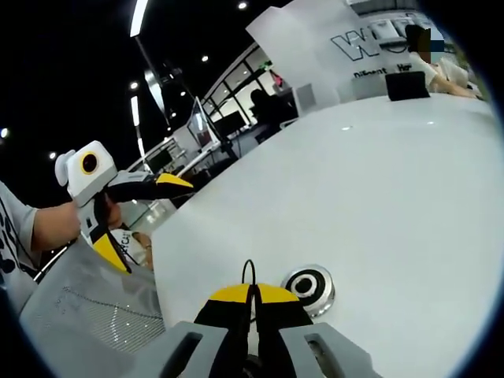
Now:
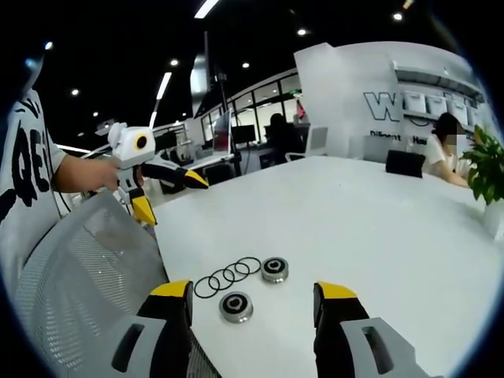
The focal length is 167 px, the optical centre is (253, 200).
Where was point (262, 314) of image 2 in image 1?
out of view
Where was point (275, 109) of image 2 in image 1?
[252, 88]
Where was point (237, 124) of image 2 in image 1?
[222, 116]
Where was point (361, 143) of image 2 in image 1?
[350, 87]
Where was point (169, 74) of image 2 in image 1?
[135, 98]
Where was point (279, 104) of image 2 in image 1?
[254, 82]
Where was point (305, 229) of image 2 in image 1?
[333, 194]
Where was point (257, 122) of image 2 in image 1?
[241, 107]
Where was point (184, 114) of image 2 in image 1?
[169, 129]
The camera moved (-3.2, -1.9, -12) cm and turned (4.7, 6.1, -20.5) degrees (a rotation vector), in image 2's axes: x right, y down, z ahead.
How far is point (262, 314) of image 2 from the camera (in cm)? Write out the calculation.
Match in image 1: out of view, so can't triangulate
Estimated depth ≈ 17.3 cm
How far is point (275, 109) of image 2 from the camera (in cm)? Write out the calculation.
Match in image 1: (252, 88)
Lens distortion: too large to triangulate
Estimated depth ≈ 347.5 cm
